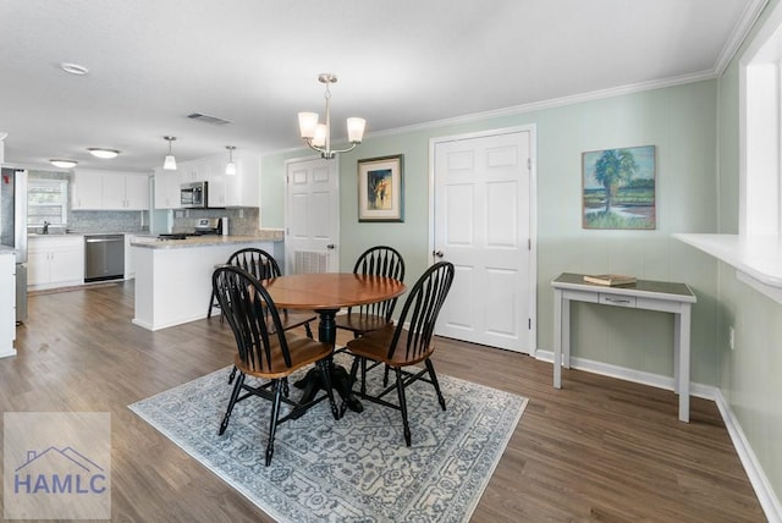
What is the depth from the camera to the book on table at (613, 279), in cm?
255.7
